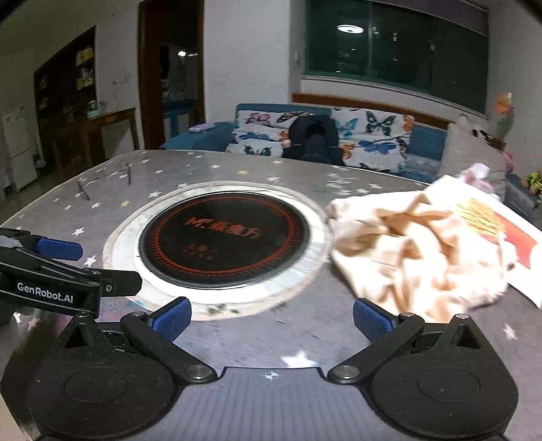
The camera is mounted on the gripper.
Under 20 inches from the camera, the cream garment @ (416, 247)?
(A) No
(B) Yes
(B) Yes
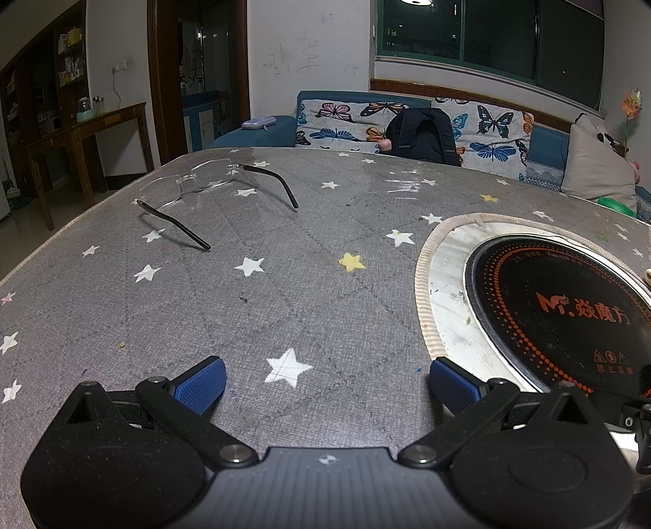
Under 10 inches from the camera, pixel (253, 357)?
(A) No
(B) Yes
(B) Yes
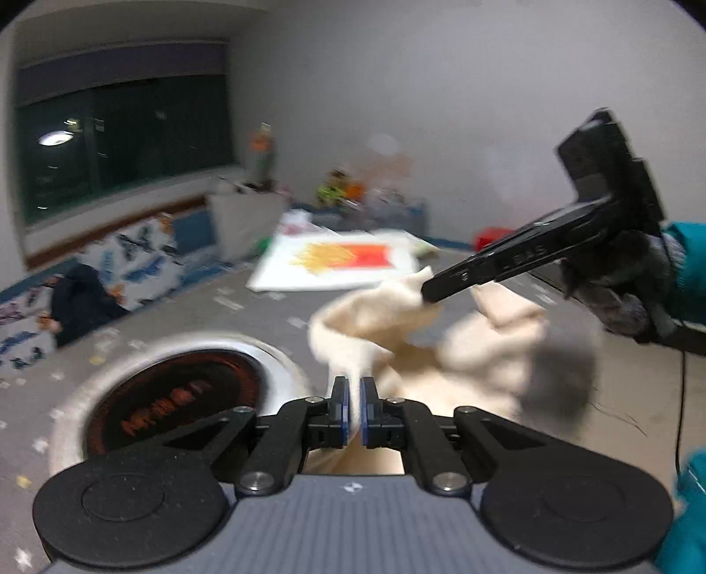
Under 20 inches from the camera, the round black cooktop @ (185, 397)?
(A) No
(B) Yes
(B) Yes
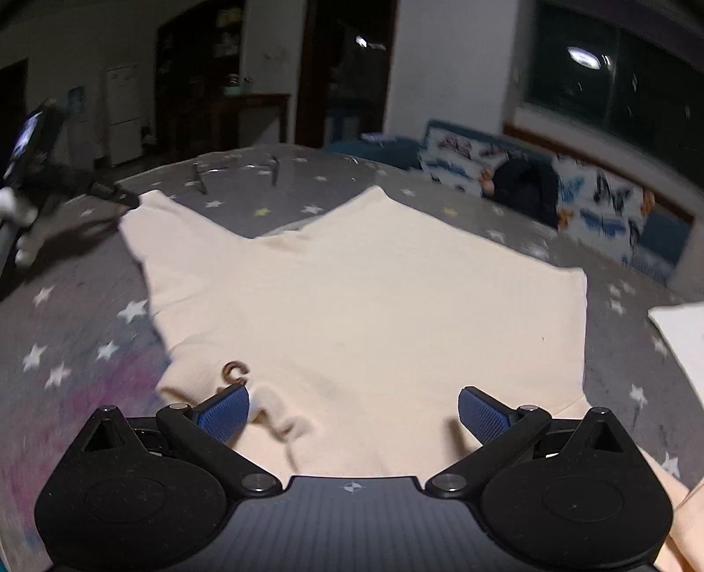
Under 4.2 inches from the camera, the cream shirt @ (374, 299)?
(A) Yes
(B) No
(B) No
